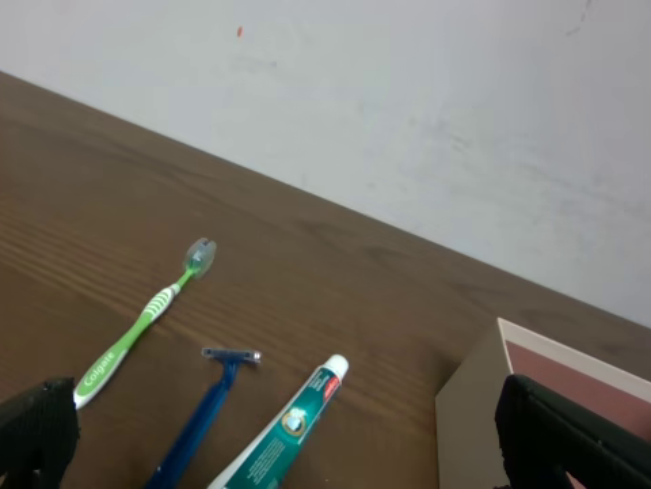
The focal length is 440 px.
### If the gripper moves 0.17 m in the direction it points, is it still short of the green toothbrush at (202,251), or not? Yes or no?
yes

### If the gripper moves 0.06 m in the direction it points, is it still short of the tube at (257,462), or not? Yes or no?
yes

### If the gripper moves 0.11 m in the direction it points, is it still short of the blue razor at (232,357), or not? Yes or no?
yes

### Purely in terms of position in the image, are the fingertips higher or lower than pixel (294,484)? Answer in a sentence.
The fingertips are higher in the image.

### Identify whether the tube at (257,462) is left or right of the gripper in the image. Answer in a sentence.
To center on the tube at (257,462), the arm must translate left.

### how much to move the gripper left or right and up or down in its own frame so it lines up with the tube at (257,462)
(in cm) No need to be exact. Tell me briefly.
Go 1 cm to the left and 15 cm down.

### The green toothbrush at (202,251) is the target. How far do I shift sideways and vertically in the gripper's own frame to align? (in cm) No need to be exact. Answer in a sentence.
Move the gripper 7 cm to the left and 11 cm down.

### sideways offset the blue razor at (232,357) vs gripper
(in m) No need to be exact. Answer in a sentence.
Lining my fingers up with the blue razor at (232,357) takes a sideways move of 0.03 m to the left.

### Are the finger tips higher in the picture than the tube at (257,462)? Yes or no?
Yes.

